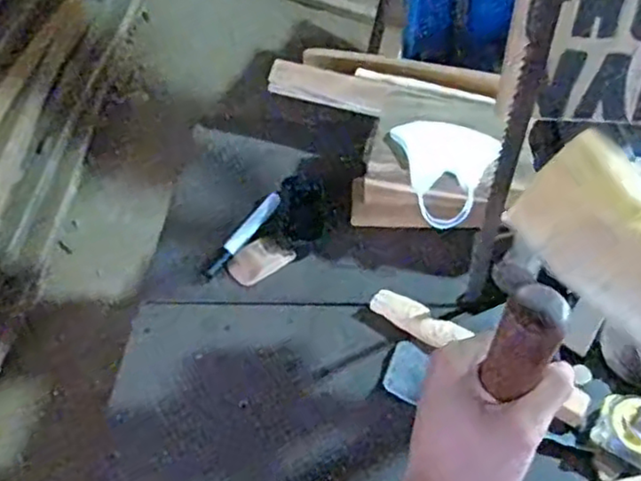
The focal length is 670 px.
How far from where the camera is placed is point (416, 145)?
2.438 feet

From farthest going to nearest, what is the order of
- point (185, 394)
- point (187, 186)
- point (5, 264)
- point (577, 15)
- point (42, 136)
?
point (42, 136) → point (5, 264) → point (187, 186) → point (185, 394) → point (577, 15)

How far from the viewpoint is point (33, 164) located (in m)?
1.695

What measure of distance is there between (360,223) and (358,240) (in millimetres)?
21

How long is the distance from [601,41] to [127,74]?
73.56 inches

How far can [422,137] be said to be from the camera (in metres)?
0.745

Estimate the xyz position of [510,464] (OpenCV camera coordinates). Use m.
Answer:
(0.100, 0.117, 0.347)

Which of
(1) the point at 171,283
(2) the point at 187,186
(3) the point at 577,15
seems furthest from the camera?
(2) the point at 187,186

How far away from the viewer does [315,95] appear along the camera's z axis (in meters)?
0.883

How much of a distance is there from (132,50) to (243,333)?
5.641ft

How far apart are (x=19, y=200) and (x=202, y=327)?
1.097 meters

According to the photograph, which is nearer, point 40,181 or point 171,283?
point 171,283

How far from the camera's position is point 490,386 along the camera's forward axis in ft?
1.175

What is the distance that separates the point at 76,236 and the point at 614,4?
4.929ft

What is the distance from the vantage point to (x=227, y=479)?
641mm

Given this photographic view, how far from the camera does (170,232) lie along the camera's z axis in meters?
0.790

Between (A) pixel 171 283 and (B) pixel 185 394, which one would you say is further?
(A) pixel 171 283

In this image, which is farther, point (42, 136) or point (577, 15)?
point (42, 136)

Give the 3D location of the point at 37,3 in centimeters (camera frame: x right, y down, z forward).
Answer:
(-76.0, -65.1, 193.3)

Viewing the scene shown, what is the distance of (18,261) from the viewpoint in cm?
159.0

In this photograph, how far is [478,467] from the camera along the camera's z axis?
1.162ft

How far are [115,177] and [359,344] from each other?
1.479 metres

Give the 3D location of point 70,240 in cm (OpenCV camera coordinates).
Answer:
(-58.7, -0.3, 171.4)
